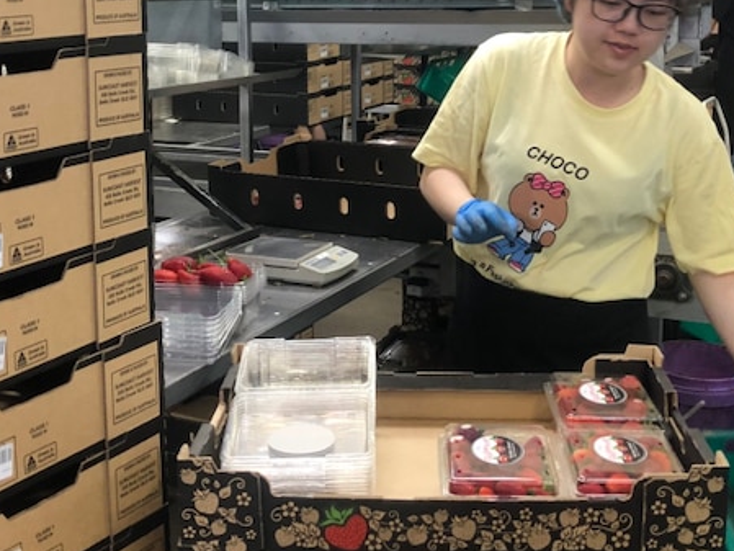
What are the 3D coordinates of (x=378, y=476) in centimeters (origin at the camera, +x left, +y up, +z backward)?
(-1, -24, -134)

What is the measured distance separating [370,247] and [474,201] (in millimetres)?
1039

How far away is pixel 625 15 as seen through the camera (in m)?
1.76

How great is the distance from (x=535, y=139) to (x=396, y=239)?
1076 millimetres

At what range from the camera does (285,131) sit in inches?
205

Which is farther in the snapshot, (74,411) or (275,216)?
(275,216)

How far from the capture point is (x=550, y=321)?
1.95m

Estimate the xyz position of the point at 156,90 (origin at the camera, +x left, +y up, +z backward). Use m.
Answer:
(0.52, 0.45, -2.72)

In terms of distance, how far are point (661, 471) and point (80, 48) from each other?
910 mm

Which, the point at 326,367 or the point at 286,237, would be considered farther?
the point at 286,237

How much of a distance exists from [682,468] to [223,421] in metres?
0.54

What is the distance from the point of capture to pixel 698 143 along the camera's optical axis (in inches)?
72.5

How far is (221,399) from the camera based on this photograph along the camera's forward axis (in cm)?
143

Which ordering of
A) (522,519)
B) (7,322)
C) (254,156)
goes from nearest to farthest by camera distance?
(522,519) < (7,322) < (254,156)

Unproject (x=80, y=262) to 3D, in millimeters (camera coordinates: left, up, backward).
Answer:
(391, 19, -1528)

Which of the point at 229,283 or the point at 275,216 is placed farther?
the point at 275,216

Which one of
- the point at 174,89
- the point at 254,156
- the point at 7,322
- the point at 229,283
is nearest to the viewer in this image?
the point at 7,322

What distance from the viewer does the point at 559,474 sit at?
128cm

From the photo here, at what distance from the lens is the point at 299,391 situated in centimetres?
146

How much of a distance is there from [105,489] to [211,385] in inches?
21.1

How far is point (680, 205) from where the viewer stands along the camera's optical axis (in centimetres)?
188

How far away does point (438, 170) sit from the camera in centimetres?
200

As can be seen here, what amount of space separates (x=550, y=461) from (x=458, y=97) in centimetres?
86
